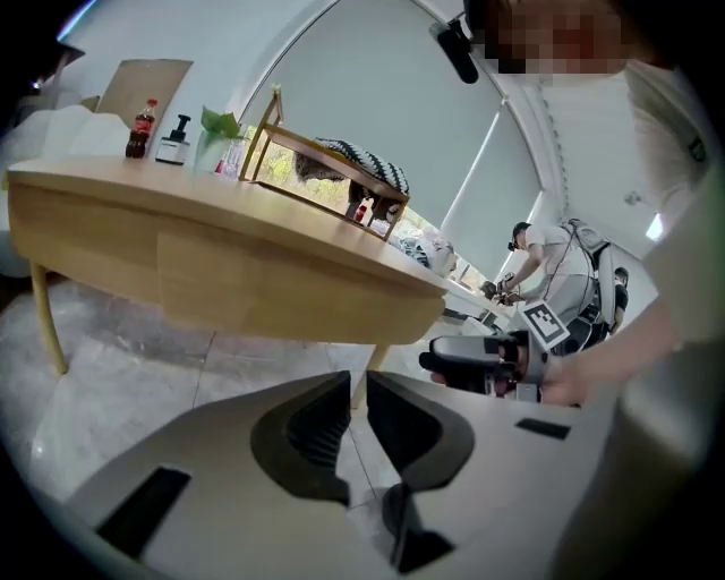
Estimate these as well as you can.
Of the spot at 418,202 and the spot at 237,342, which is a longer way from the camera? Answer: spot at 418,202
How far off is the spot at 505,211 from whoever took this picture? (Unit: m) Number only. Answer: 1.65
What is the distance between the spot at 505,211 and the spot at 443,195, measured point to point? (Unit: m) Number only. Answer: 1.16
